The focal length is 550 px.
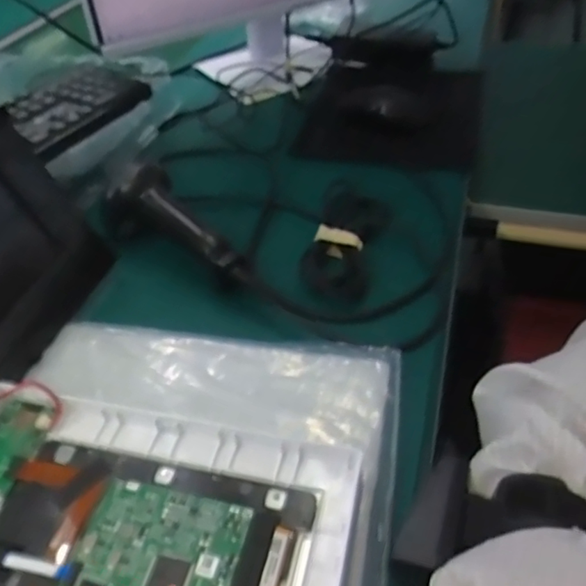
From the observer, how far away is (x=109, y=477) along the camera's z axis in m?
0.335

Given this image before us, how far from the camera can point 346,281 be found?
0.473 metres

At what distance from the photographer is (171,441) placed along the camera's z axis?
363 mm

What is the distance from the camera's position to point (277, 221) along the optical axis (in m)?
0.558

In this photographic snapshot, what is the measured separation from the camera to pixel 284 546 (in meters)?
0.299

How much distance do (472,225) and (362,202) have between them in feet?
0.472

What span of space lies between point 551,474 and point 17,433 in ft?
1.087

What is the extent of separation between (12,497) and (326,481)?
19.2 cm

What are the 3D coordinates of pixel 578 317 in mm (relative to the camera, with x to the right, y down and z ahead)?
(631, 53, 1212)

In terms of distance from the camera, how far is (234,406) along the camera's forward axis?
0.378 metres

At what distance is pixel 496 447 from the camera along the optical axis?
30.6cm

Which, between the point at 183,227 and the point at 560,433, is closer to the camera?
the point at 560,433

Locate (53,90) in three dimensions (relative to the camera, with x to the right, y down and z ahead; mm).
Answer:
(-268, -226, 613)

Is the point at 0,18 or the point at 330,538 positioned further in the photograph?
the point at 0,18

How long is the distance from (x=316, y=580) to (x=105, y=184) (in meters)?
0.468

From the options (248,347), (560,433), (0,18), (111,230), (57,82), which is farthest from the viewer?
(0,18)

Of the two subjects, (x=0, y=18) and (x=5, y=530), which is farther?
(x=0, y=18)

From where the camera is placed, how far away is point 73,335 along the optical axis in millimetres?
438

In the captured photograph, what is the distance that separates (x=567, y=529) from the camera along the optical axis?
0.258 meters

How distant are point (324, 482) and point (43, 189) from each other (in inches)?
12.64

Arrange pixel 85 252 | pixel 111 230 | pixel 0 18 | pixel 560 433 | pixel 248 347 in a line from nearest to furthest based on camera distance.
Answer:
pixel 560 433
pixel 248 347
pixel 85 252
pixel 111 230
pixel 0 18

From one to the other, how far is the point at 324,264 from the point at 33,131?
345mm

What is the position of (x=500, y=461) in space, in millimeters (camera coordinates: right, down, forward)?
(114, 93, 303)
